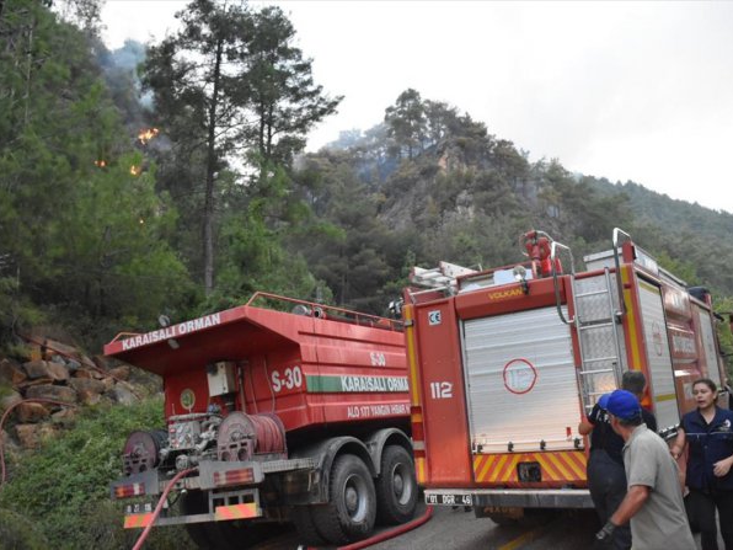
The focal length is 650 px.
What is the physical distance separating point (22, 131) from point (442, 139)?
6465 cm

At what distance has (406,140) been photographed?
2995 inches

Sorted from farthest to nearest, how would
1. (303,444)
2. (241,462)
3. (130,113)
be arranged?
(130,113) > (303,444) > (241,462)

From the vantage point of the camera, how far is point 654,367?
19.5ft

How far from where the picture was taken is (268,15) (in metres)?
21.1

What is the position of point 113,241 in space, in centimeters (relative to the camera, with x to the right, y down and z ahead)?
(-540, -71, 1393)

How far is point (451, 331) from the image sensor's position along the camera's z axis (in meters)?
6.73

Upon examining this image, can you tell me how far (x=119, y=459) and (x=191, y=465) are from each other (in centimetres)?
372

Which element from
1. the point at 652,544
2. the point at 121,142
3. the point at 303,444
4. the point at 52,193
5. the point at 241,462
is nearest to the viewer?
the point at 652,544

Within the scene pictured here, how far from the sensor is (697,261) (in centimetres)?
5978

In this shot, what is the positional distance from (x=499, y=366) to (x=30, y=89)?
9.38 meters

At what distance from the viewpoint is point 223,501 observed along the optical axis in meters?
6.89

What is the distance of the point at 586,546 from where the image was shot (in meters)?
6.27

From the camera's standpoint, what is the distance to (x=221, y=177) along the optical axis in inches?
761

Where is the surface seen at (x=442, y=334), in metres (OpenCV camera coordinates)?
(0.79, 0.62, 6.80)

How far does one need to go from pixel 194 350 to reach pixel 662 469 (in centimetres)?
528

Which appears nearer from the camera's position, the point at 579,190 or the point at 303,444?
the point at 303,444

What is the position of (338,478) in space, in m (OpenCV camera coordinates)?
(-0.30, 2.23, 7.16)

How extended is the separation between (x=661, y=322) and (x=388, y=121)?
247 ft

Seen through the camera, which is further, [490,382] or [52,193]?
[52,193]

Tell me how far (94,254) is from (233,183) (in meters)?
6.35

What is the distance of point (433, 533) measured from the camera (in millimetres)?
7548

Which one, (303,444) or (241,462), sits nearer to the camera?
(241,462)
